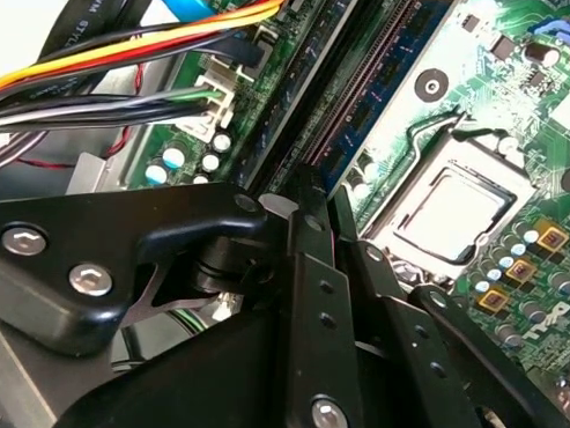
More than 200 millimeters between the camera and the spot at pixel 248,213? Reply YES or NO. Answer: NO
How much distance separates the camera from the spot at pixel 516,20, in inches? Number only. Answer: 6.0
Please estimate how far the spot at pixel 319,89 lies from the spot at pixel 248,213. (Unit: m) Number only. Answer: 0.066
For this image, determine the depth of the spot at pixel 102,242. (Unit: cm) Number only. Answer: 8.1
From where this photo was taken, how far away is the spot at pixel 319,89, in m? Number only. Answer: 0.160
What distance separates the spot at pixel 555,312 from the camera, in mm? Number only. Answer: 217
